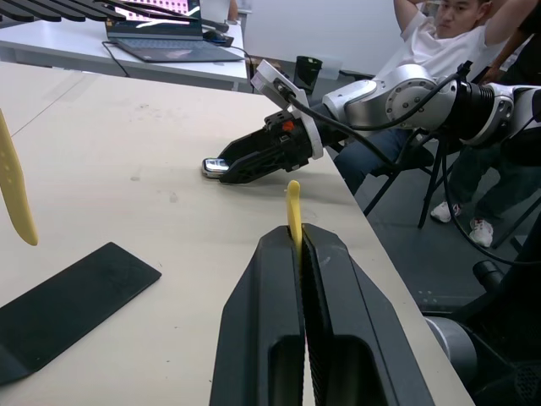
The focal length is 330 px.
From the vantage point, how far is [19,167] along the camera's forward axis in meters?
0.148

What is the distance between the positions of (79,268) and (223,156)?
200 millimetres

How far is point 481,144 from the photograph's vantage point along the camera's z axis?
358 mm

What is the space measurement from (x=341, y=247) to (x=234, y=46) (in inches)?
46.61

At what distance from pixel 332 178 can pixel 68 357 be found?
34.0cm

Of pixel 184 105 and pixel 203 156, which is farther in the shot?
pixel 184 105

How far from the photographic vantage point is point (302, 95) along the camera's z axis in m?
0.351

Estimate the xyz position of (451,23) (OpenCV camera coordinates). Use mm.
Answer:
(601, -587, 1054)

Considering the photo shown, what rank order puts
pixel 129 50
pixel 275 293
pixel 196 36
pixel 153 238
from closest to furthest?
pixel 275 293
pixel 153 238
pixel 129 50
pixel 196 36

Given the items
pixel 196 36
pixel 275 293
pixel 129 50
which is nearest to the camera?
pixel 275 293

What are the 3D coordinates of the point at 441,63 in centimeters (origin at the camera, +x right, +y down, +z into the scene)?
(58.1, -46.7, 108.3)

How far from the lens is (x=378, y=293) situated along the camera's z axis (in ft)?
0.225

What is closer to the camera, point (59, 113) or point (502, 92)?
point (502, 92)

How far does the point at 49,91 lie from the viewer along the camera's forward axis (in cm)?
53.2

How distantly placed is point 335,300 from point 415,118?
34.4 cm

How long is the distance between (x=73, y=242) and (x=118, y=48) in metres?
0.760

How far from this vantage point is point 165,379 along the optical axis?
7.67 inches

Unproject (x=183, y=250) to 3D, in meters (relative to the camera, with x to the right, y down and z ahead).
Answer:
(-0.071, 0.039, 0.285)

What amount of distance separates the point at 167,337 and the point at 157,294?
3.7 cm

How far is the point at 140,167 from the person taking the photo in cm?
38.4

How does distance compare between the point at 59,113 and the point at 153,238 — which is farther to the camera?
the point at 59,113

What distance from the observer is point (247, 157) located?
363 mm

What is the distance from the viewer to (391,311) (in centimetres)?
6.6
